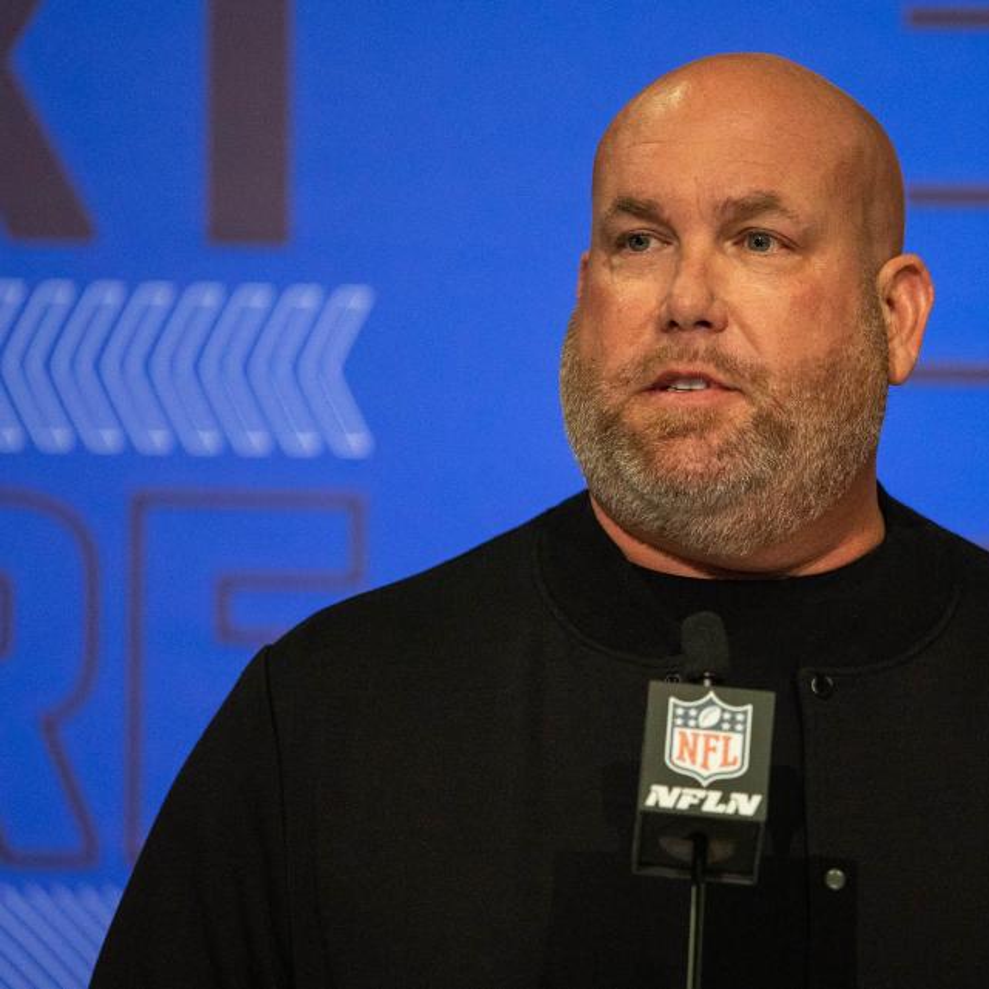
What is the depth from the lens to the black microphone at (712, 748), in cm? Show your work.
Edge pixels: (715, 614), (689, 878)
Actual span across the view ~ 12.5 cm
Apparent span = sqrt((715 - 689)**2 + (878 - 614)**2) = 265 px
Focal length ~ 12920 px
Depth = focal length * actual span / apparent span = 12920 * 12.5 / 265 = 609.4 cm
